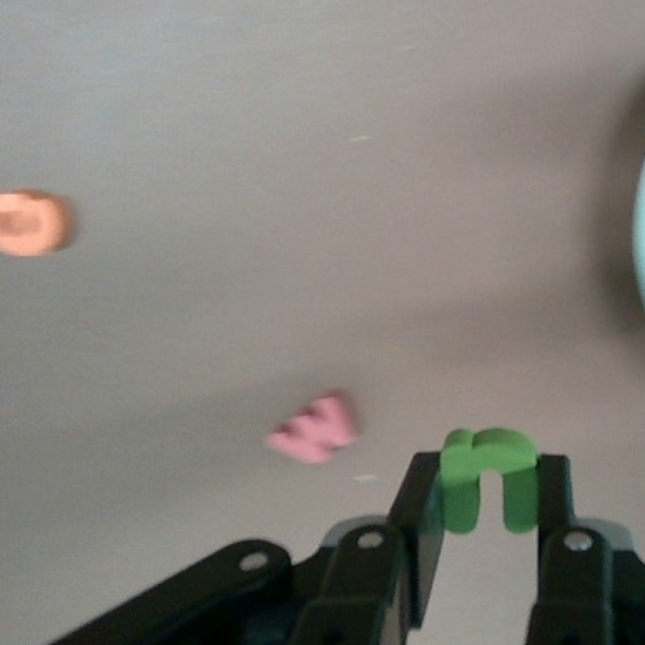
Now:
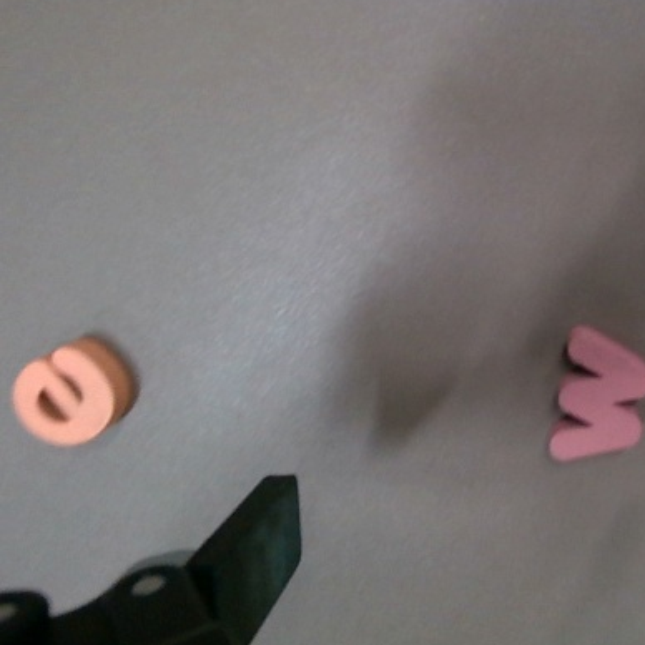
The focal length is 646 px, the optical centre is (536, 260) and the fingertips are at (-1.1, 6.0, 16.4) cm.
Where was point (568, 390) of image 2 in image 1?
[296, 419]
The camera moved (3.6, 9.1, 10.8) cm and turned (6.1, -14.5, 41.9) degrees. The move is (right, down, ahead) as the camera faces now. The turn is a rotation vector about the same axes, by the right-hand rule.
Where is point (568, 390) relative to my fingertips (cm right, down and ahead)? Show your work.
In image 1: (296, 419)
Lens distortion: small
Corrected for the turn = (296, 419) rotated by (-6.1, 14.5, -41.9) degrees = (639, 547)
Disparity in y = 547 - 390 = 157 px
Pixels from centre = 547 - 260 = 287 px
Depth = (focal length * move down - pixels from centre * move ahead) / disparity = (646 * 9.1 - 287 * 10.8) / 157 = (5878.6 - 3099.6) / 157 = 2779 / 157 = 17.7 cm
Right of the camera = (x - centre x) * depth / focal length = (568 - 536) * 17.7 / 646 = 0.9 cm
Down from the camera = (y - centre y) * depth / focal length = (390 - 260) * 17.7 / 646 = 3.6 cm
Offset = (right, down, depth) - fingertips = (0.9, 3.6, 17.7) - (-1.1, 6.0, 16.4) = (2.0, -2.4, 1.3) cm
If I closed now, would that point be between the fingertips? no
